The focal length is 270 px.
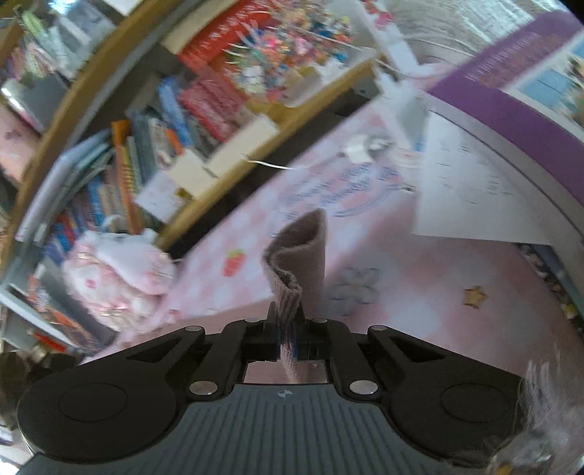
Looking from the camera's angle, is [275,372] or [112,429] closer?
[112,429]

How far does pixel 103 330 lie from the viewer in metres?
0.450

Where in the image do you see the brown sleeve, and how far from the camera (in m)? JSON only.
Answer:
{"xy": [299, 252], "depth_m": 0.154}

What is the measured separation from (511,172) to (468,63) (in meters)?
0.056

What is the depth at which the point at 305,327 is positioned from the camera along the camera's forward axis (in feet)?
0.320

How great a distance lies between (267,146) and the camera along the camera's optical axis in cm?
37.4

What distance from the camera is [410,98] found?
0.172 meters

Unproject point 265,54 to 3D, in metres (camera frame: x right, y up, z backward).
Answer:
(-0.026, 0.268, -0.318)

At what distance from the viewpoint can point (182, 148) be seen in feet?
1.311

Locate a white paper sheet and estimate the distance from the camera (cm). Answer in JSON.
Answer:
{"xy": [475, 190], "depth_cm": 12.2}

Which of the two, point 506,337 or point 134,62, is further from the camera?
point 134,62

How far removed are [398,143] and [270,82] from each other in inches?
9.40

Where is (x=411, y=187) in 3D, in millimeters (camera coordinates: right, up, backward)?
(110, 48, -212)

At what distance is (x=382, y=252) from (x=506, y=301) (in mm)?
105

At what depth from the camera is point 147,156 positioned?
1.331 ft

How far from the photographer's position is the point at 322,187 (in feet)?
0.978

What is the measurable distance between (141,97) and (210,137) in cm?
16.6

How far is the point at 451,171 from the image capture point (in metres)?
0.139

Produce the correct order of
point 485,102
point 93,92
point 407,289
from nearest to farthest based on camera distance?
point 485,102
point 407,289
point 93,92
